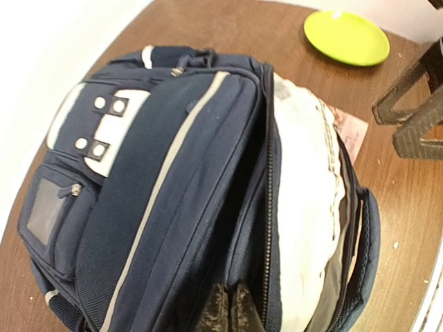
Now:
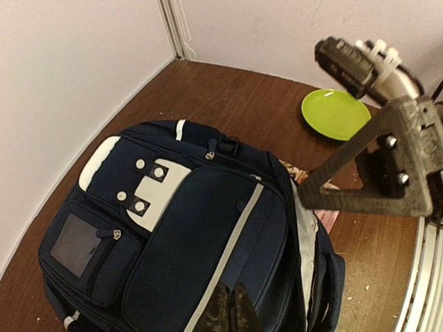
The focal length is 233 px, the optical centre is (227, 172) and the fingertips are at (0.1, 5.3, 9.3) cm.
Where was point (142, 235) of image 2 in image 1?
[98, 184]
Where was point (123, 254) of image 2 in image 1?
[80, 211]
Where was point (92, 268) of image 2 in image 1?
[53, 234]
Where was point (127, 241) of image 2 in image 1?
[84, 195]
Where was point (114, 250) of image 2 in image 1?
[73, 209]
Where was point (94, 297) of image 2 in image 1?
[57, 267]
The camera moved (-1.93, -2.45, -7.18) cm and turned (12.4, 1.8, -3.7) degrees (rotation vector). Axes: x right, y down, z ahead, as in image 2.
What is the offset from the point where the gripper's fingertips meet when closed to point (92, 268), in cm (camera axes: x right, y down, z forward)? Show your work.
Match in image 1: (53, 234)
Lens distortion: too large to triangulate
Depth ≈ 26.8 cm
Right of the camera ≈ -18.8 cm
Down from the camera ≈ 13.3 cm
Offset = (right, down, depth) - fingertips = (-18.8, 13.3, 26.8) - (0.1, 5.3, 9.3) = (-18.9, 8.0, 17.5) cm
Would closing now pinch that exact spot? no
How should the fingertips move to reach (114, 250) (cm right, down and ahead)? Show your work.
Match in image 1: (73, 209)
Lens distortion: too large to triangulate
Depth ≈ 28.3 cm
Right of the camera ≈ -15.5 cm
Down from the camera ≈ 10.7 cm
Offset = (right, down, depth) - fingertips = (-15.5, 10.7, 28.3) - (0.1, 5.3, 9.3) = (-15.6, 5.4, 19.0) cm
Would closing now pinch that exact spot? no
